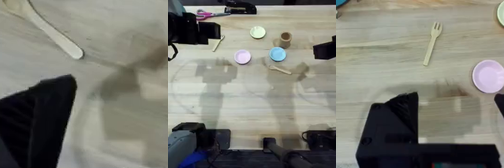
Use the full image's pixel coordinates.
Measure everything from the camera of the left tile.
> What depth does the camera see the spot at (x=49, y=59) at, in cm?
39.8 centimeters
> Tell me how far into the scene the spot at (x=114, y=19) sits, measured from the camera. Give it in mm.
383 millimeters
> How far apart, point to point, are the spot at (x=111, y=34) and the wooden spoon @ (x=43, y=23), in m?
0.075 meters
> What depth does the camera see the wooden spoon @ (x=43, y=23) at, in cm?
39.4 centimeters
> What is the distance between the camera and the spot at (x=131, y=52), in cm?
38.2 centimeters
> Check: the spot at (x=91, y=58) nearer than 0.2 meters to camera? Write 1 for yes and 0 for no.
0
